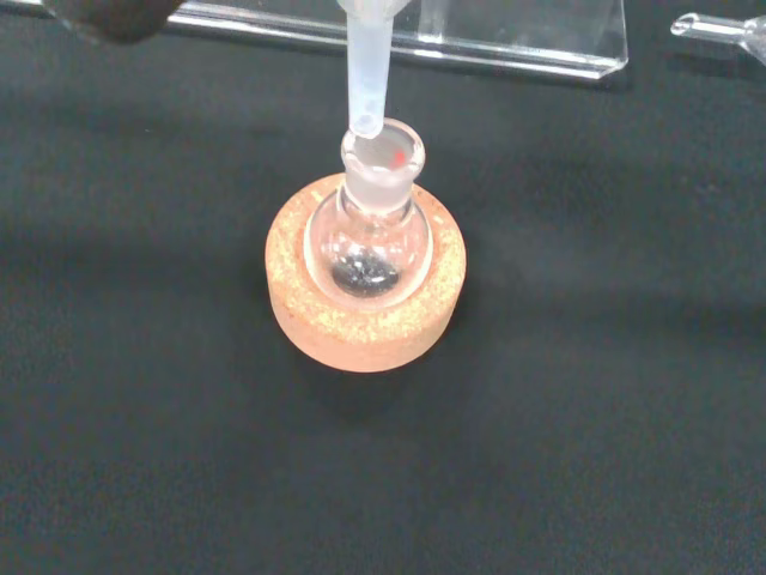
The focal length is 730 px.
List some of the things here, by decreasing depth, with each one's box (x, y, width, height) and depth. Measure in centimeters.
1. clear glass tube: [670, 13, 96, 52]; 39.3 cm
2. clear acrylic stand: [0, 0, 628, 81]; 39.1 cm
3. cork ring stand: [265, 174, 202, 199]; 27.1 cm
4. clear glass tube: [304, 119, 129, 191]; 26.9 cm

